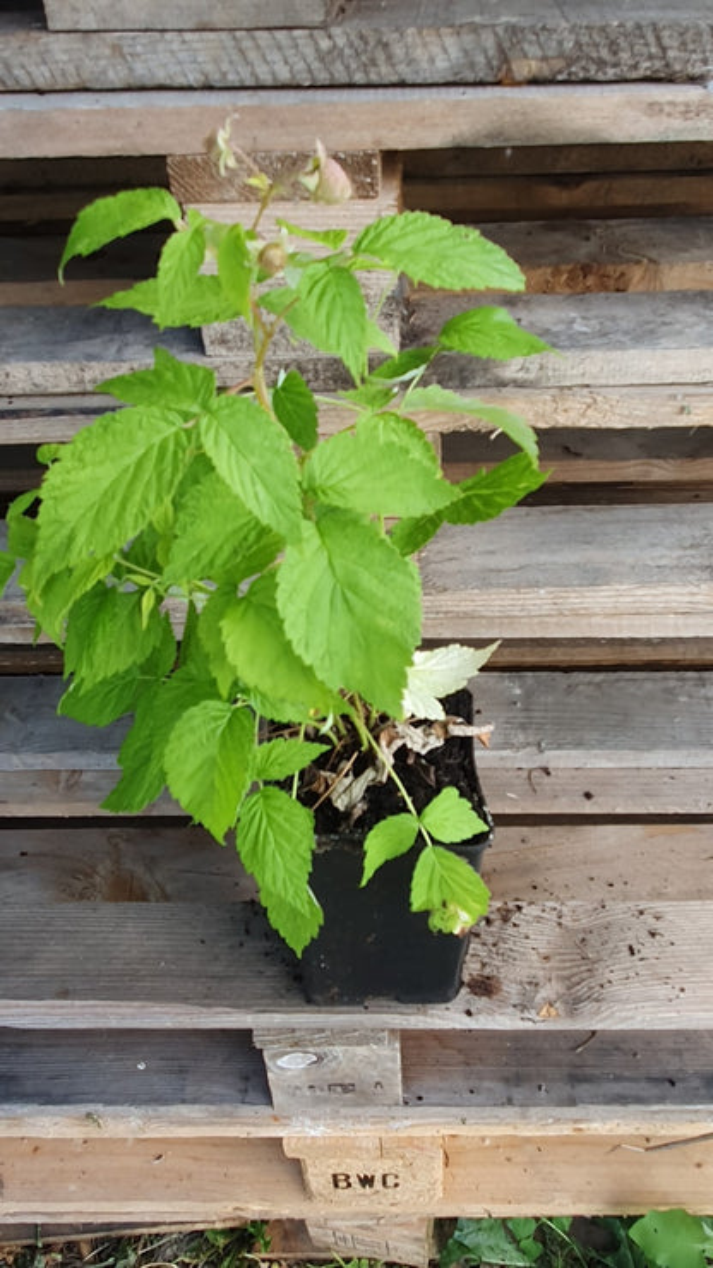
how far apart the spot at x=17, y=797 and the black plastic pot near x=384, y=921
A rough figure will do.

31 centimetres

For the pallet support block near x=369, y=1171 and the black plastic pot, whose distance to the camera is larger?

the pallet support block

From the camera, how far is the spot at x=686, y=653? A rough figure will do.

120 centimetres

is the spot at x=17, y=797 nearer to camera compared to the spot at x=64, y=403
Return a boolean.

false

